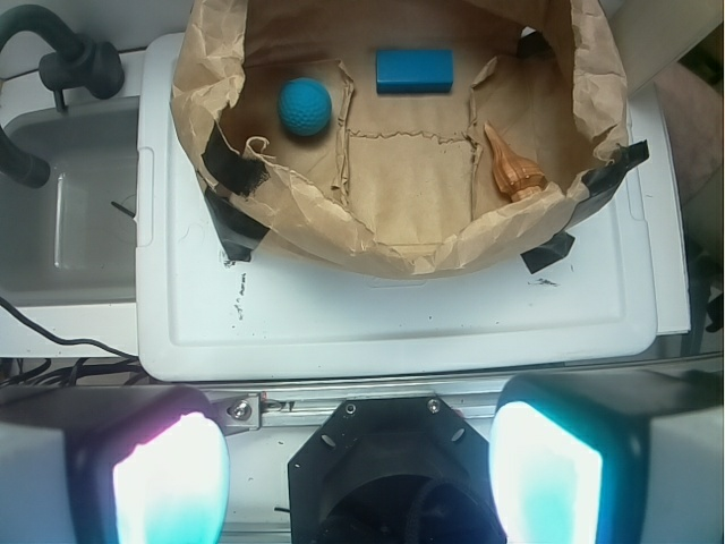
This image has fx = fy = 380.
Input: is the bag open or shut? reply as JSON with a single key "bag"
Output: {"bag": "open"}
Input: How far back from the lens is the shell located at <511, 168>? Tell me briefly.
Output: That's 27.4 cm.
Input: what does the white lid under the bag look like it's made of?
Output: It looks like it's made of plastic.
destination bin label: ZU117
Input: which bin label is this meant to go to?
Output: ZU117
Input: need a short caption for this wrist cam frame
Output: Paper bag holding three small objects
